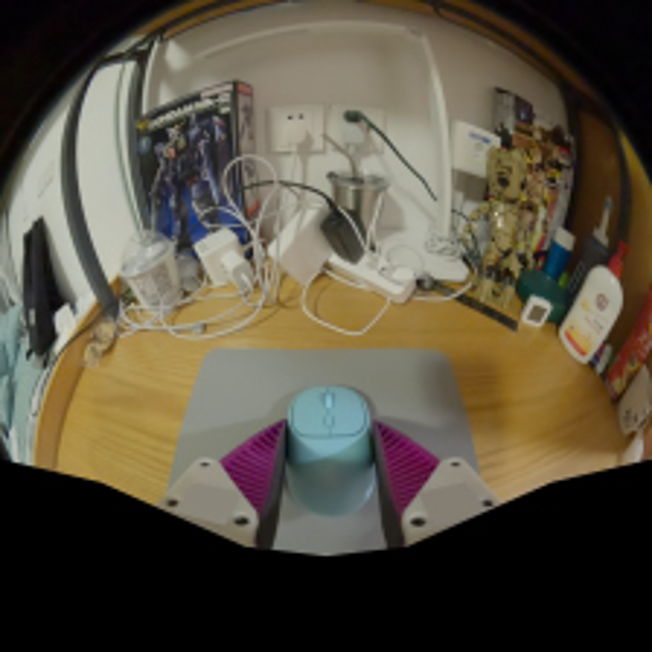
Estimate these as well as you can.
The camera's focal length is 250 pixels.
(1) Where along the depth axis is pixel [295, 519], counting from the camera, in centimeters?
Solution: 14.6 cm.
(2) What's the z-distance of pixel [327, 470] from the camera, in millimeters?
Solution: 130 mm.
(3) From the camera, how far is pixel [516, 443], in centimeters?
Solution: 17.3 cm.
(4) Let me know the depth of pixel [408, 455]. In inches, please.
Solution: 4.4 in.
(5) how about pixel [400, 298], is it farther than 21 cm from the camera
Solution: Yes.
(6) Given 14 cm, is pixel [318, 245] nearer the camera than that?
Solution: No.
